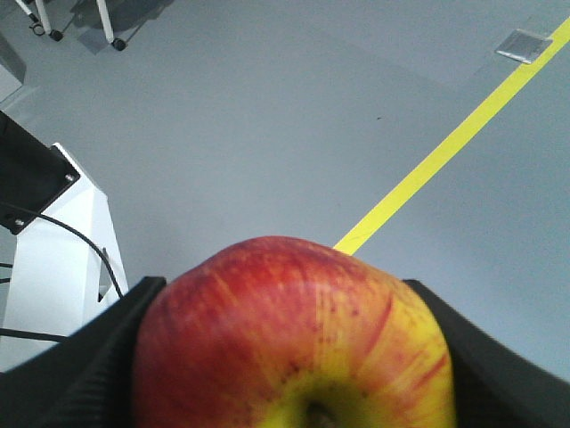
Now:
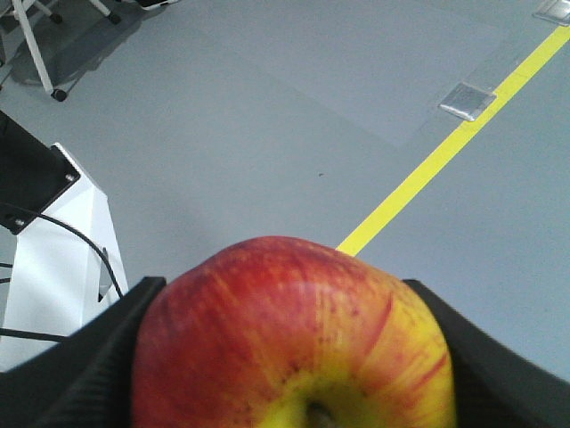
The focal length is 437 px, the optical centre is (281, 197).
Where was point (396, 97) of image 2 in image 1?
[452, 44]
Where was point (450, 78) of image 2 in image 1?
[505, 26]
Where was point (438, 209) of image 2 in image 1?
[500, 142]
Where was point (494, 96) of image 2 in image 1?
[551, 40]
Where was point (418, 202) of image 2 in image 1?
[479, 137]
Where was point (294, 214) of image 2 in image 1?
[354, 151]
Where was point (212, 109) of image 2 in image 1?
[265, 61]
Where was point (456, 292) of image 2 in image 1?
[521, 214]
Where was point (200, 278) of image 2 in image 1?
on the gripper
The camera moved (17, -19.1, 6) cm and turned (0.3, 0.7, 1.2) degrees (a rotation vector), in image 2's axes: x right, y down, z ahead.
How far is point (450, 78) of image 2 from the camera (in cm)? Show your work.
Same point in image 1: (505, 26)
Lens distortion: small
With the camera's turn undone = (505, 26) rotated by (-0.3, -0.7, -1.2) degrees = (494, 25)
Parallax in y = 25 - 78 = -53 px
Pixels from centre = 25 - 197 = -172 px
Depth = (focal length × move down - pixels from centre × move ahead) / parallax = (437 × (-19.1) - (-172) × 6) / (-53) = (-8346.7 - (-1032)) / (-53) = -7314.7 / (-53) = 138.0 cm
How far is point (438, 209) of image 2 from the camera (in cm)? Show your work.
Same point in image 1: (500, 142)
Lens distortion: small
With the camera's turn undone = (500, 142) rotated by (-0.3, -0.7, -1.2) degrees = (492, 140)
Parallax in y = 140 - 209 = -69 px
Pixels from centre = 140 - 197 = -57 px
Depth = (focal length × move down - pixels from centre × move ahead) / parallax = (437 × (-19.1) - (-57) × 6) / (-69) = (-8346.7 - (-342)) / (-69) = -8004.7 / (-69) = 116.0 cm
